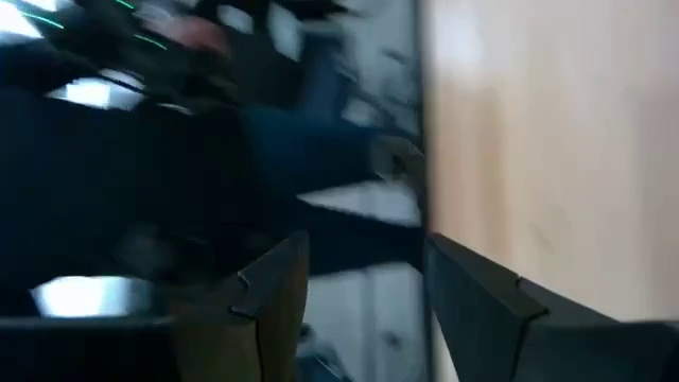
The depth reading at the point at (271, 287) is 6.9 centimetres.
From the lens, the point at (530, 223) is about 26.0 centimetres away.
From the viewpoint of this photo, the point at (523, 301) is 6.4 centimetres away.
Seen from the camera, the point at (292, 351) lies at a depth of 8.4 centimetres.
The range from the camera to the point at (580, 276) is 22.5 centimetres.
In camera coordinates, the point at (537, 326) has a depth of 5.6 centimetres.
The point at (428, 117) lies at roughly 38.2 centimetres from the camera.
